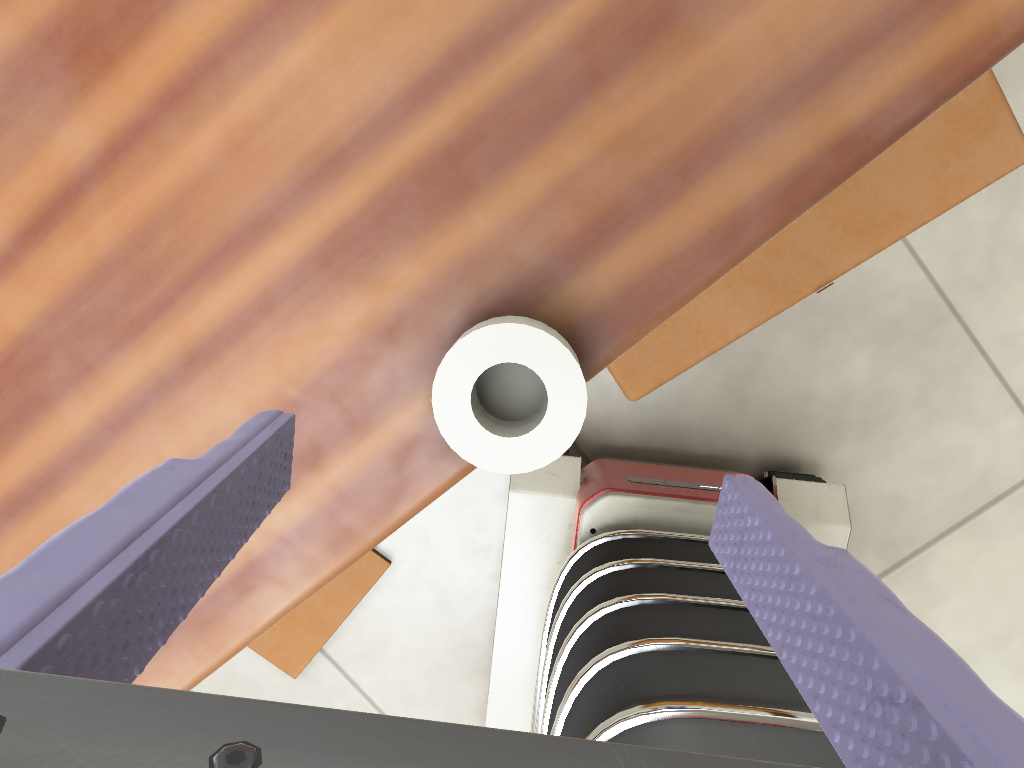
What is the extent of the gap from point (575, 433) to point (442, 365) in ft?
0.214

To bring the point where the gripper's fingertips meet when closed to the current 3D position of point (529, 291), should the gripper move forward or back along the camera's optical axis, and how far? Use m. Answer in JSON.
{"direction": "forward", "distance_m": 0.107}

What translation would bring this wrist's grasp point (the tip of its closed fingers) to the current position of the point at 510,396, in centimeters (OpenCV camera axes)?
(0.1, -2.3, 11.8)

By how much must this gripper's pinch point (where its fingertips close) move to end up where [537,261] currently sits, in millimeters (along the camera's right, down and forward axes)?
(13, -85, 104)

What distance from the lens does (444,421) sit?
0.987 ft

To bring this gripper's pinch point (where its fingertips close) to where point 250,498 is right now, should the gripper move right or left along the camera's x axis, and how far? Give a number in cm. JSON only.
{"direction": "left", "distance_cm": 6.4}

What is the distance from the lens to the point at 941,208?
734 millimetres

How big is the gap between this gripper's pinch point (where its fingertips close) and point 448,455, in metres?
0.129

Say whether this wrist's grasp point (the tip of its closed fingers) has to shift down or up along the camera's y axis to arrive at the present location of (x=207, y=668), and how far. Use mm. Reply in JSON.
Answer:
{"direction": "down", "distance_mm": 122}

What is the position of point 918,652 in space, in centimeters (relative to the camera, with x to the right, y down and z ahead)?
(7.2, 4.7, 12.1)

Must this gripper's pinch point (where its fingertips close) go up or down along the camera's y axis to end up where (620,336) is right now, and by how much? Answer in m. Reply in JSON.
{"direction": "up", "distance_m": 0.051}

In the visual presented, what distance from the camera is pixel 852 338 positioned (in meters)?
1.084

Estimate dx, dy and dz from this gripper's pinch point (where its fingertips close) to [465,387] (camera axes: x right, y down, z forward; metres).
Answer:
(-0.019, -0.028, 0.091)

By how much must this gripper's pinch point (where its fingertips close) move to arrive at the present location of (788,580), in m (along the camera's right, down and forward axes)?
(0.064, 0.016, -0.051)

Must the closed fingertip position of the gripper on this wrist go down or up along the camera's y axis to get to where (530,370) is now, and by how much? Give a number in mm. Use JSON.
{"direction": "up", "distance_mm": 36}

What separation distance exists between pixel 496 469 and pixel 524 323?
0.066m

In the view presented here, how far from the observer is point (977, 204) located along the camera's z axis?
40.67 inches

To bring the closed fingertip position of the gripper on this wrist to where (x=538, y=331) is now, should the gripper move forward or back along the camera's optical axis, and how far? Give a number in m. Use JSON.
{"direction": "forward", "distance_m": 0.084}

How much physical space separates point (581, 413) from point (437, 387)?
2.51 inches

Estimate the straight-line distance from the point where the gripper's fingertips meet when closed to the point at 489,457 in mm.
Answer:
98
